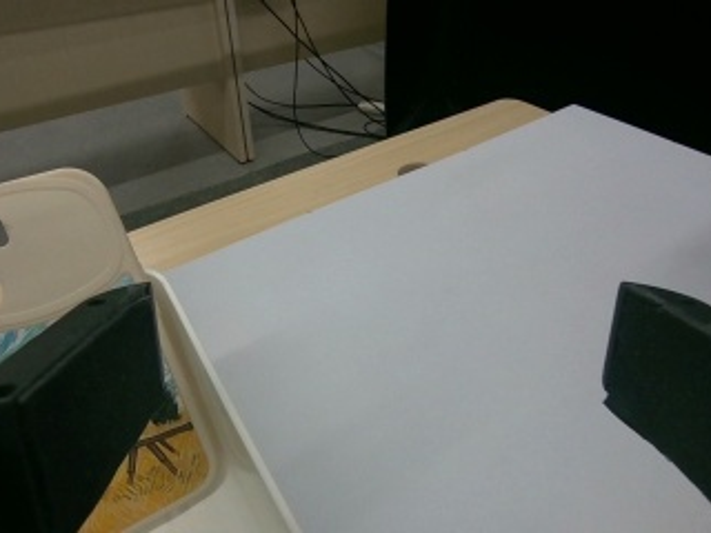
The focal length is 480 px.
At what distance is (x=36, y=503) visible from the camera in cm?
5.9

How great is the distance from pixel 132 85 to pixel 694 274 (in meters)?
1.517

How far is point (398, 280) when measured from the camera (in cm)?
37.2

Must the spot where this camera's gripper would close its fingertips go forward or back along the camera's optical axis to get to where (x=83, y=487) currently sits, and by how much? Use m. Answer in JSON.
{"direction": "back", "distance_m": 0.046}

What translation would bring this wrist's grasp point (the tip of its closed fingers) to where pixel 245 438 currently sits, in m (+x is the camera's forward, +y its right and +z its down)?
(0.062, -0.047, 0.056)

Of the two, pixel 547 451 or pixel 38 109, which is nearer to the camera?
pixel 547 451

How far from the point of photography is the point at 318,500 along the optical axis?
0.814ft

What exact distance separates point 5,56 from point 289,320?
1338 mm

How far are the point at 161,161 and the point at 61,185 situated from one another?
176.1 cm

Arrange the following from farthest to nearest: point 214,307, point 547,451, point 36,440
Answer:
1. point 214,307
2. point 547,451
3. point 36,440

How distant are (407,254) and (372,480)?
7.48 inches

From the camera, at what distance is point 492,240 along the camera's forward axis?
16.18 inches

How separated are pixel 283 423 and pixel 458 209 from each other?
25.6 cm

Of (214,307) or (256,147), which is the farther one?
(256,147)

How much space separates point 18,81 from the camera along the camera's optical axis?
124.2 cm

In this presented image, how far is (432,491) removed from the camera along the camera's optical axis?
9.96 inches

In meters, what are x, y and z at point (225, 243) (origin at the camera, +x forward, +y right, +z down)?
(0.435, -0.118, -0.021)

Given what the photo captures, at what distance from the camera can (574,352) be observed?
1.064ft

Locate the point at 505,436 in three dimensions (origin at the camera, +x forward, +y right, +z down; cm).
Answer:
(27.8, 8.6, 9.8)

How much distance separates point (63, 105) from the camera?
4.398ft

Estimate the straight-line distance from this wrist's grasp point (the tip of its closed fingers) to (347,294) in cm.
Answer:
24.7

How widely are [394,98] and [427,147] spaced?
3.265 ft

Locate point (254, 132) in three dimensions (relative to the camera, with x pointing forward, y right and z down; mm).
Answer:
(1989, -420, -557)

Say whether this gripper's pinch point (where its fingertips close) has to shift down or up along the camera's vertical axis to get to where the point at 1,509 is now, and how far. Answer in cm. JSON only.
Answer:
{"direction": "down", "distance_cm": 2.3}

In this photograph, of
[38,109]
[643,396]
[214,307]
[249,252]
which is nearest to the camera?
[643,396]

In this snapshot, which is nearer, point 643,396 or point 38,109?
point 643,396

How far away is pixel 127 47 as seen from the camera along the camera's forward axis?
4.501ft
